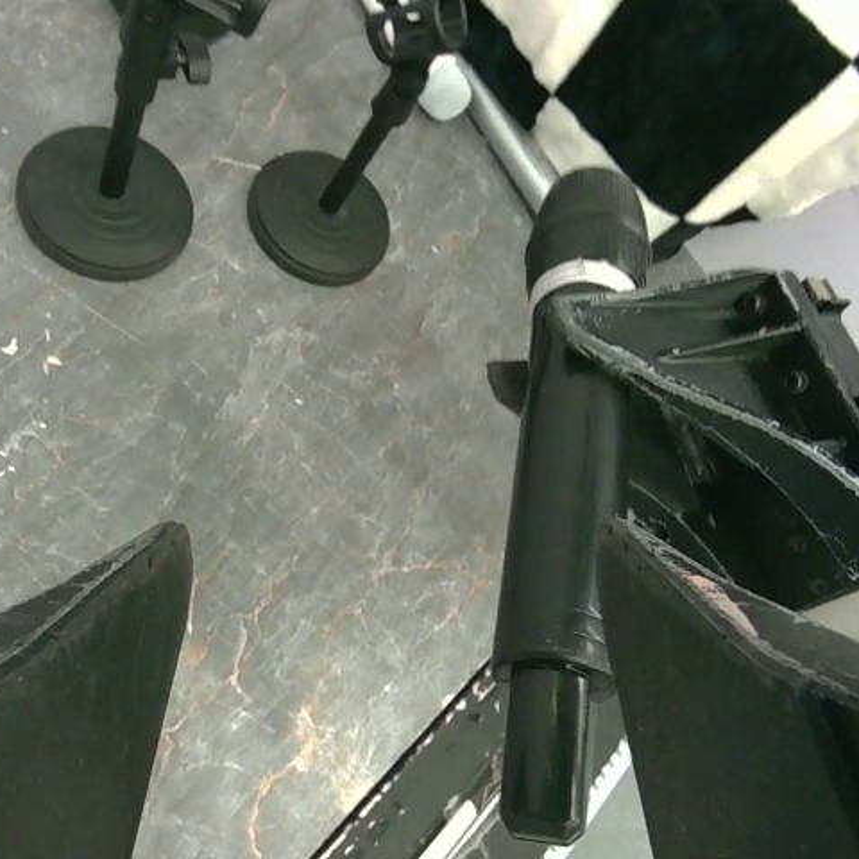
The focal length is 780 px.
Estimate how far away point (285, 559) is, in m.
0.501
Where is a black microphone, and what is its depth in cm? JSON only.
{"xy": [586, 249], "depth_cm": 26.4}
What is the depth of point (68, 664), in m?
0.093
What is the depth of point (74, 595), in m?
0.100
